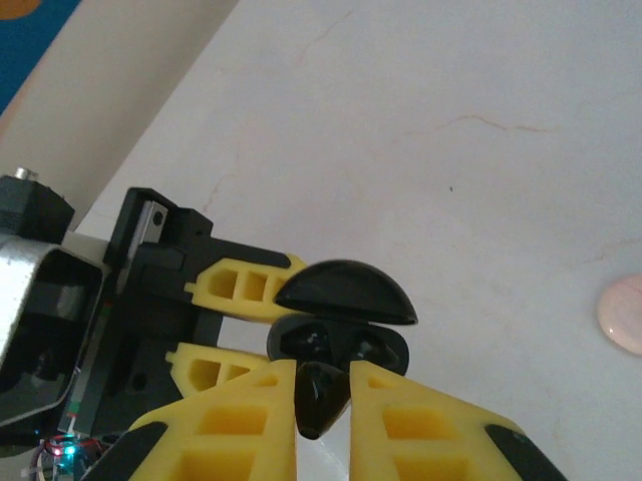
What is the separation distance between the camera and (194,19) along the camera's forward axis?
61.1 centimetres

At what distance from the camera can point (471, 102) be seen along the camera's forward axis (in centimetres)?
35.0

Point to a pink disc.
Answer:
(624,314)

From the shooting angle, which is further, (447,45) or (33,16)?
(33,16)

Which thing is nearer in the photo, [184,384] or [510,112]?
[184,384]

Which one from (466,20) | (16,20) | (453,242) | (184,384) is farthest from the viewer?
(16,20)

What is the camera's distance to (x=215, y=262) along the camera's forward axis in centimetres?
14.6

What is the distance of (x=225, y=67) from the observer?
20.92 inches

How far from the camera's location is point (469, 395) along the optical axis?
10.97 inches

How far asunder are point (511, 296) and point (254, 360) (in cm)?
22.1

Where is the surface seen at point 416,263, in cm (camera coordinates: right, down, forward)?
(8.1, 1.9, 32.7)

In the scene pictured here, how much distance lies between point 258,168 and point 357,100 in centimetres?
13.1

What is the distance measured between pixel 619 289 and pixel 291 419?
0.263 metres

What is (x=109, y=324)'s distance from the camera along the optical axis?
143 millimetres

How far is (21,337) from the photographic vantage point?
0.098m

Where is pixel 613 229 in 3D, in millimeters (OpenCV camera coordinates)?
(204, -7, 271)

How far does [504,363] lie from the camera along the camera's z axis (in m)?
0.275

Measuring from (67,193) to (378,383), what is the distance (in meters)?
0.670
